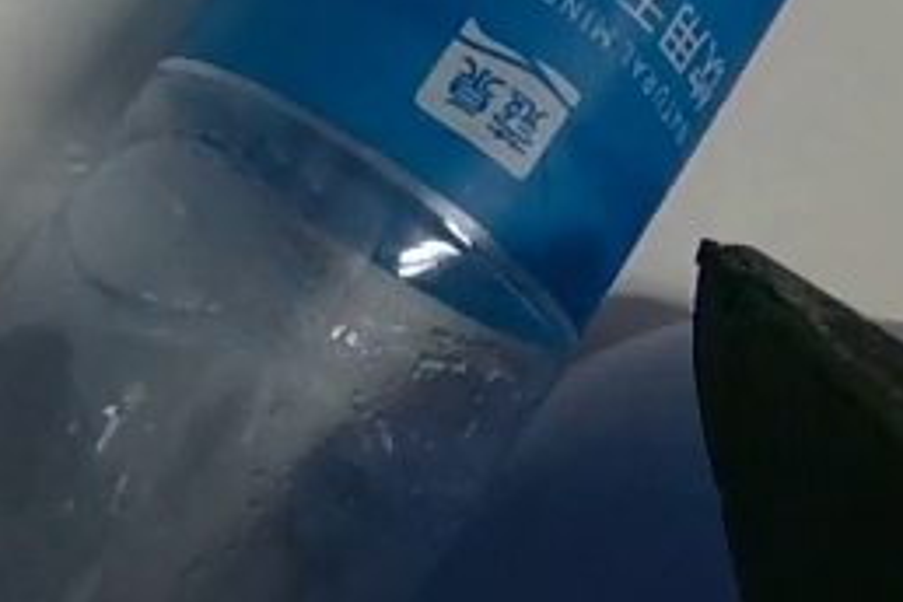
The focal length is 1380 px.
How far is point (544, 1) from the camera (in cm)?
15.2
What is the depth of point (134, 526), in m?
0.147
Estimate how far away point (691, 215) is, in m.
0.267
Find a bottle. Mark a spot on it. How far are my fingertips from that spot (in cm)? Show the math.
Where the fingertips would meet: at (305, 269), depth ≈ 14.9 cm
Bottle: at (278, 344), depth ≈ 14.8 cm
Ahead = object depth − fingertip depth = 14.8 − 14.9 = -0.1 cm
Right of the fingertips ≈ -0.3 cm
Down from the fingertips ≈ 0.8 cm
Straight-line distance = √(ahead² + right² + down²) = √((-0.1)² + (-0.3)² + 0.8²) = 0.9 cm
